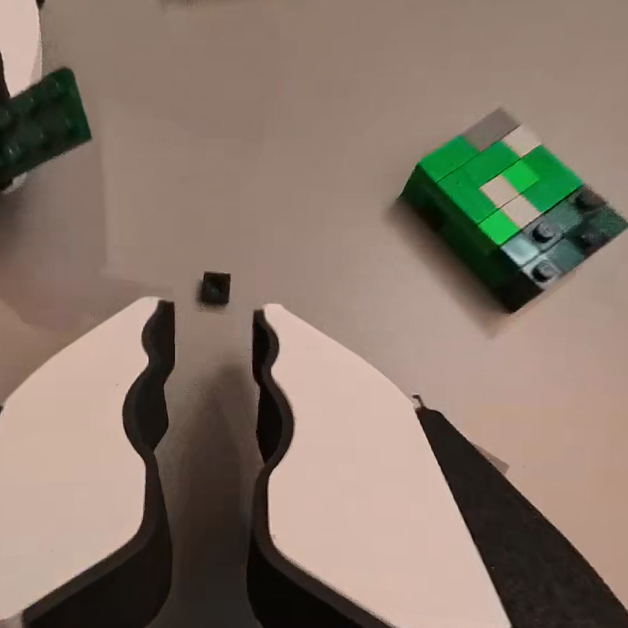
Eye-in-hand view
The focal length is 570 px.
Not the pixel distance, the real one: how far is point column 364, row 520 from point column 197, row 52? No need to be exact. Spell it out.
seventeen centimetres
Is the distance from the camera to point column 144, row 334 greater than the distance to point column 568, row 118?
no
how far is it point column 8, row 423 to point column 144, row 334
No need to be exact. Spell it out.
three centimetres
